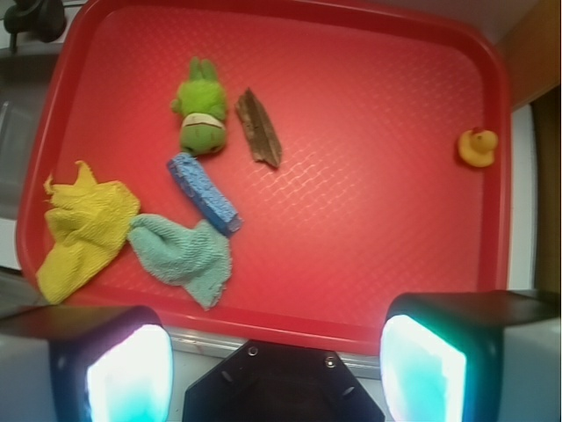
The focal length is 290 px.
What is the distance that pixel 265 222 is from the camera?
237 mm

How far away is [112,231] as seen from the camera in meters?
0.221

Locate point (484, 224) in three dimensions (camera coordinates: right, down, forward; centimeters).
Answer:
(18.4, 0.8, 23.5)

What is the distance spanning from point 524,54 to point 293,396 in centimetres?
33.5

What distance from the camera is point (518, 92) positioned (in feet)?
0.761

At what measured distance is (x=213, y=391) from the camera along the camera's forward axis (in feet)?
0.719

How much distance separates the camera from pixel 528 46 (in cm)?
21.5

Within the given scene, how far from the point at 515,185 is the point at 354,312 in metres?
0.190

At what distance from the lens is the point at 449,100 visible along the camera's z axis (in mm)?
248

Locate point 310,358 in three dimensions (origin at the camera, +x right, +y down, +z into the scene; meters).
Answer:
(0.033, 0.110, 0.219)

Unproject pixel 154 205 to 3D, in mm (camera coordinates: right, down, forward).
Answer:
(-93, -8, 239)

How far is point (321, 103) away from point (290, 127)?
3.5cm

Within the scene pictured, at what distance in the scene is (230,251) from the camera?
0.234 m

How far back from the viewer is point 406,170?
24.1 centimetres

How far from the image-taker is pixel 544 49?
0.198 m

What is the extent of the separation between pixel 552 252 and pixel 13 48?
568 millimetres

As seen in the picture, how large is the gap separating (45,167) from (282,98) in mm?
213

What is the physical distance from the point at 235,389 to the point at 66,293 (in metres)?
0.153
